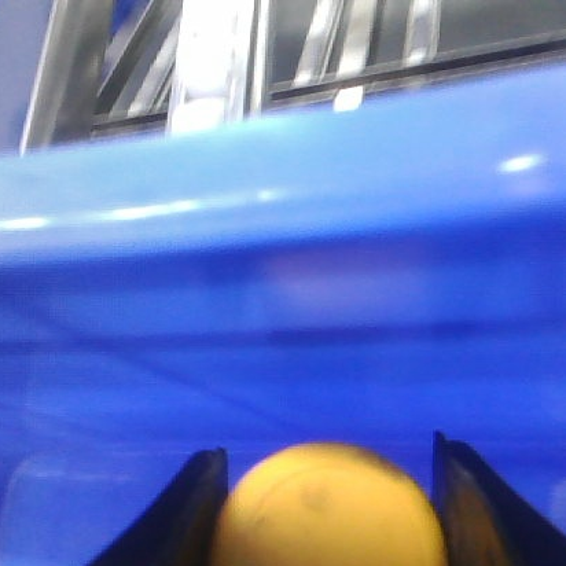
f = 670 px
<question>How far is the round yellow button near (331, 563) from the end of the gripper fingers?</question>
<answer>31 millimeters</answer>
